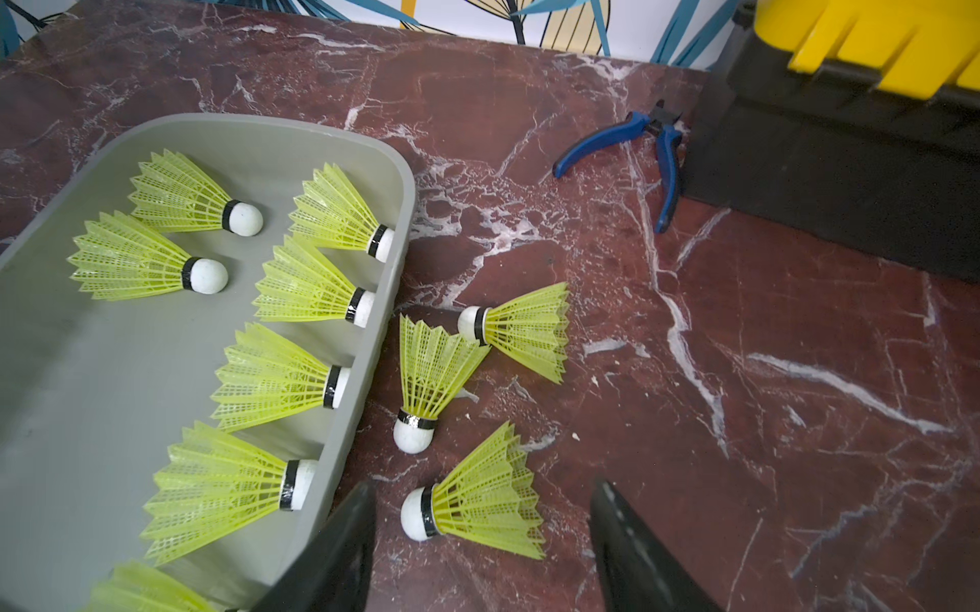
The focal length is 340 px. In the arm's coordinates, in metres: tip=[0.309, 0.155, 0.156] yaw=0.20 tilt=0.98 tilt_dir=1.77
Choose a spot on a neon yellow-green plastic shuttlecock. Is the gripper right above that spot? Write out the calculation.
Neon yellow-green plastic shuttlecock: pixel (478, 506)
Spot straight below the gripper: (482, 504)
Gap right in the image ≈ -0.002 m
Gap up in the image ≈ -0.002 m
Image right, in the arm's axes = (cos(yaw), sin(yaw)) = (cos(0.20), sin(0.20)) = (0.980, 0.199)
Image up, in the arm's axes = (-sin(yaw), cos(yaw)) = (-0.199, 0.980)
Move = gap right × image right + gap up × image up = -0.002 × (0.980, 0.199) + (-0.002) × (-0.199, 0.980) = (-0.002, -0.002) m
Target = tip + move = (0.309, 0.155) + (-0.002, -0.002) = (0.307, 0.153) m
Distance to move = √((-0.002)² + (-0.002)²) = 0.003 m
Lined up (within 0.02 m)? 0.003 < 0.02, so yes
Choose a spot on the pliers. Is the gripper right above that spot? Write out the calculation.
Pliers: pixel (641, 124)
Spot straight below the gripper: (482, 504)
Gap right in the image ≈ 0.152 m
Gap up in the image ≈ 0.305 m
Image right, in the arm's axes = (cos(yaw), sin(yaw)) = (cos(0.20), sin(0.20)) = (0.980, 0.199)
Image up, in the arm's axes = (-sin(yaw), cos(yaw)) = (-0.199, 0.980)
Move = gap right × image right + gap up × image up = 0.152 × (0.980, 0.199) + 0.305 × (-0.199, 0.980) = (0.088, 0.329) m
Target = tip + move = (0.309, 0.155) + (0.088, 0.329) = (0.397, 0.484) m
Distance to move = √(0.088² + 0.329²) = 0.341 m
Lined up (within 0.02 m)? 0.341 ≥ 0.02, so no
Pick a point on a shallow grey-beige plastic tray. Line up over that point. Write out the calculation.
Shallow grey-beige plastic tray: pixel (107, 371)
Spot straight below the gripper: (482, 504)
Gap right in the image ≈ -0.280 m
Gap up in the image ≈ 0.077 m
Image right, in the arm's axes = (cos(yaw), sin(yaw)) = (cos(0.20), sin(0.20)) = (0.980, 0.199)
Image up, in the arm's axes = (-sin(yaw), cos(yaw)) = (-0.199, 0.980)
Move = gap right × image right + gap up × image up = -0.280 × (0.980, 0.199) + 0.077 × (-0.199, 0.980) = (-0.290, 0.020) m
Target = tip + move = (0.309, 0.155) + (-0.290, 0.020) = (0.019, 0.175) m
Distance to move = √((-0.290)² + 0.020²) = 0.291 m
Lined up before the move (within 0.02 m)? 0.291 ≥ 0.02, so no
